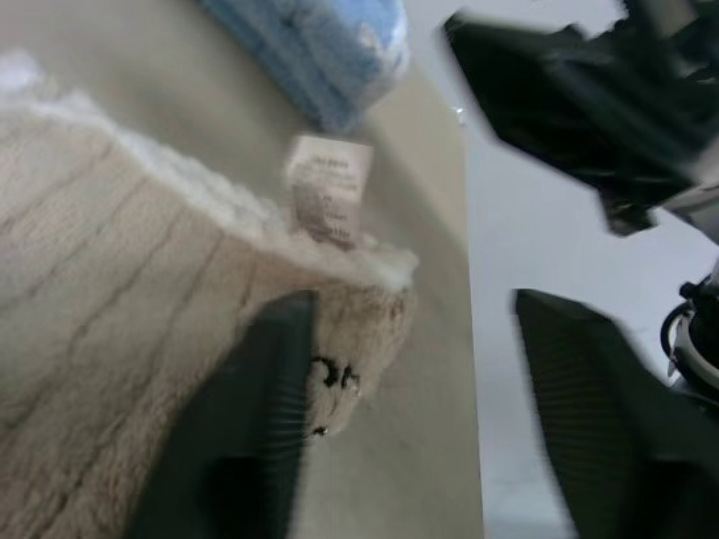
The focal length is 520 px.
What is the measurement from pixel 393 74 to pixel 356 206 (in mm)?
188

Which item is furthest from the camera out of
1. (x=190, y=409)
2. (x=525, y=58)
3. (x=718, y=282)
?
(x=718, y=282)

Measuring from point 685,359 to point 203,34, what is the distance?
324 millimetres

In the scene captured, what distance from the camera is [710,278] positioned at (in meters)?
0.278

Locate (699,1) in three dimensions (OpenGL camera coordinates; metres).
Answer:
(0.091, 0.072, -0.136)

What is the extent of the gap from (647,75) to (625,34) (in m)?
0.015

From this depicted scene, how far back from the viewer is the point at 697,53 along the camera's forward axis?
0.136m

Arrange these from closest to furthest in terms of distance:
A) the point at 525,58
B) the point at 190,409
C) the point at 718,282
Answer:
the point at 190,409, the point at 525,58, the point at 718,282

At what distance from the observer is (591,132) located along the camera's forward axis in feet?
0.379

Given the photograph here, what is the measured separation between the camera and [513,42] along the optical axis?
10.6cm

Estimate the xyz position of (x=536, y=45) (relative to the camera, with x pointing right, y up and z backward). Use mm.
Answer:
(36, 46, -104)

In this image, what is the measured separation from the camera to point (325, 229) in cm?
14.7

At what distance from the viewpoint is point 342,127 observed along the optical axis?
1.051 feet

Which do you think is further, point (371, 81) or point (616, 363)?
point (371, 81)

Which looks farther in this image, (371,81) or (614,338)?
(371,81)

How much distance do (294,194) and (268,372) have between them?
8.4 cm

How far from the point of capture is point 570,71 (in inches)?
4.15

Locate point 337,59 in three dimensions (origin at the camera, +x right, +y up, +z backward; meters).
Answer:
(-0.012, 0.113, -0.278)

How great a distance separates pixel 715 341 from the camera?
0.286 meters

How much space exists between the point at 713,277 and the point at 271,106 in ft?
0.842

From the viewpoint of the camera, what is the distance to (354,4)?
297mm

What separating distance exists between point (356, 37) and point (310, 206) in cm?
18.1

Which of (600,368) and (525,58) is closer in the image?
(600,368)
